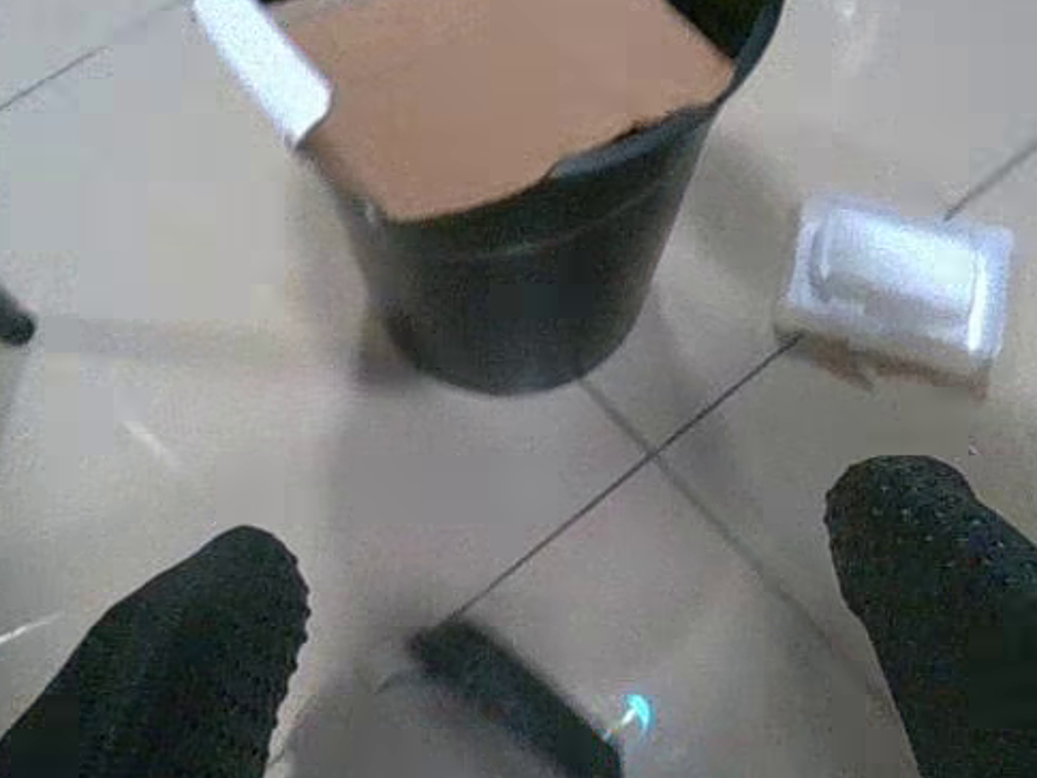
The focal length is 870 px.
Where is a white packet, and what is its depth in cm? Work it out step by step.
Location: (892, 289)
Endpoints: (793, 258), (1005, 311)
Apparent size = sqrt((1005 - 793)^2 + (311 - 258)^2) = 219 px
Real size ≈ 14.7 cm
Distance from the camera = focal length * real size / apparent size = 870 * 14.7 / 219 = 58.4 cm
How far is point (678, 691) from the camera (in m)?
0.55
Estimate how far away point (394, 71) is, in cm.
35.1
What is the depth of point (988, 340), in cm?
58.9
